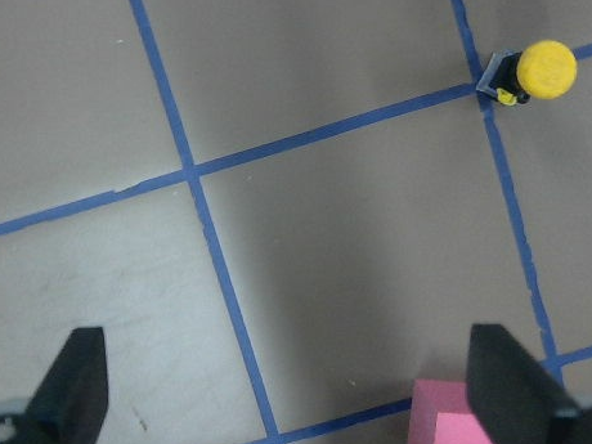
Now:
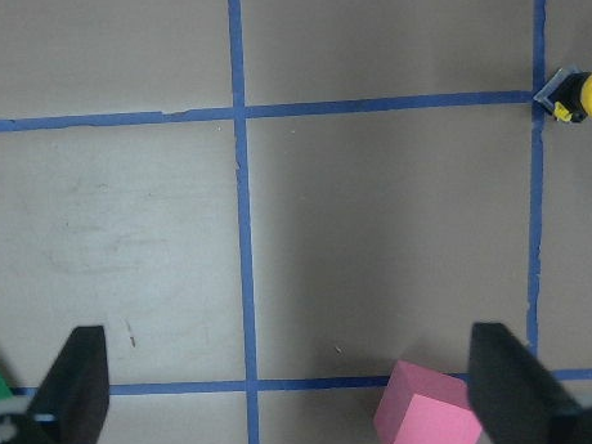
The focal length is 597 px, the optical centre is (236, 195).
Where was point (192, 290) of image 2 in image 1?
[188, 360]
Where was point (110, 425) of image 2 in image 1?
out of view
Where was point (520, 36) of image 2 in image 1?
[447, 31]
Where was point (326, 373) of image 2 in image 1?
[344, 411]
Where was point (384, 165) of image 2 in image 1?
[347, 188]
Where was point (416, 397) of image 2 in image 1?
[440, 415]
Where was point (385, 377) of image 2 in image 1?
[407, 400]
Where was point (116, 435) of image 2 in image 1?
out of view
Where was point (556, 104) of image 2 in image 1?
[498, 90]
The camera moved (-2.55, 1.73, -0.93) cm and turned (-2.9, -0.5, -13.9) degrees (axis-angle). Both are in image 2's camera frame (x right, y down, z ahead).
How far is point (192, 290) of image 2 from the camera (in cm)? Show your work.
Same point in image 1: (188, 360)
Lens distortion: small
With the camera's turn undone = (188, 360) rotated by (2.9, 0.5, 13.9) degrees = (160, 313)
Shift in x = 160 - 192 = -32 px
Pixels from centre = 160 - 236 = -76 px
Depth = (focal length * move right - pixels from centre * move ahead) / shift = (597 * (-2.55) - (-76) * (-0.93)) / (-32) = (-1522.35 - 70.68) / (-32) = -1593.03 / (-32) = 49.8 cm
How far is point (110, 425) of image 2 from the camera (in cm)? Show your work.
Same point in image 1: out of view, so can't triangulate
Depth by eye ~ 52.2 cm
